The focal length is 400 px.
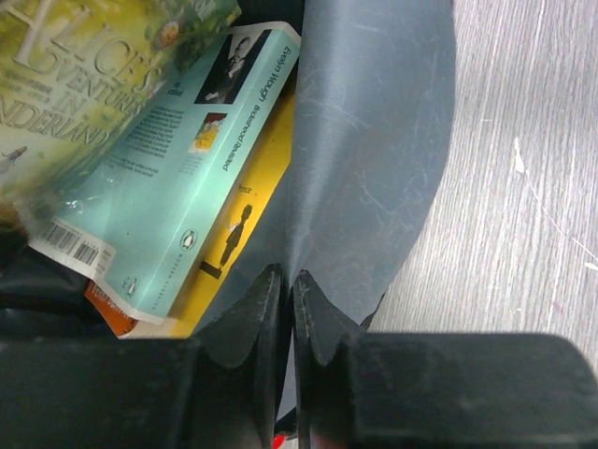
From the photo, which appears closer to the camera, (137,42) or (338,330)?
(338,330)

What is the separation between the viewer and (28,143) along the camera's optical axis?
7.07 inches

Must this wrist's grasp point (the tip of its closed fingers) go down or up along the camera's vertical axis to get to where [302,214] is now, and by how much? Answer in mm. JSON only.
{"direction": "up", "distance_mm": 22}

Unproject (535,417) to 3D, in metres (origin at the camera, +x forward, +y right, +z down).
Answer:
(0.030, 0.018, 0.014)

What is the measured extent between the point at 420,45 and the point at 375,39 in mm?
34

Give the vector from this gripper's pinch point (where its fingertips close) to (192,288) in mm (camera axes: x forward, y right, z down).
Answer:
(106, -62, 22)

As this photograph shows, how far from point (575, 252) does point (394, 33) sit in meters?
0.199

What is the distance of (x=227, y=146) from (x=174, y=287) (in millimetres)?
86

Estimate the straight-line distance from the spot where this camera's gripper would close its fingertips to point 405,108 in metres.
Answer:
0.102

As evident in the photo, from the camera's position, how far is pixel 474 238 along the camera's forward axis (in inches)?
11.43

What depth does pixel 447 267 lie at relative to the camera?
0.290 metres

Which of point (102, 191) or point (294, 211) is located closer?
point (294, 211)

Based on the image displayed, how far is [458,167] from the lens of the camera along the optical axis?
0.306 metres

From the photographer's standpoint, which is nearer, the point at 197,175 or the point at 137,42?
the point at 137,42

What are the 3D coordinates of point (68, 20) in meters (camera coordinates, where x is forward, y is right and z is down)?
(0.153, -0.089, -0.079)

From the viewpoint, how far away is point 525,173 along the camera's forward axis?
0.292 m

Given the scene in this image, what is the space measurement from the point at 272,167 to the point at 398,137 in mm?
102

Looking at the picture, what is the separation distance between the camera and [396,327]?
288 mm

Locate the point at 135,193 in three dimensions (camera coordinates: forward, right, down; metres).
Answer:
(0.249, -0.102, -0.019)

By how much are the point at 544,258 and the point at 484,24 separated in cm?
19.6

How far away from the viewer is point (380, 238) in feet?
0.636

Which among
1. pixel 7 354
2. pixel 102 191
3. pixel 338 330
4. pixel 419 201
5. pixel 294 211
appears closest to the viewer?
pixel 7 354

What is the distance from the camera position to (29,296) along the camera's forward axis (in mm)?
245

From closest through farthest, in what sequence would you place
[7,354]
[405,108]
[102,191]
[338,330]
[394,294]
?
[7,354] < [338,330] < [405,108] < [102,191] < [394,294]

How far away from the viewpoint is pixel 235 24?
0.872 ft

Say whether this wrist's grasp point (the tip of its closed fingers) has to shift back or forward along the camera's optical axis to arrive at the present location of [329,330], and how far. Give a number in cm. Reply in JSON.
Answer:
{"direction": "back", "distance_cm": 6.4}

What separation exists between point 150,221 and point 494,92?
271 millimetres
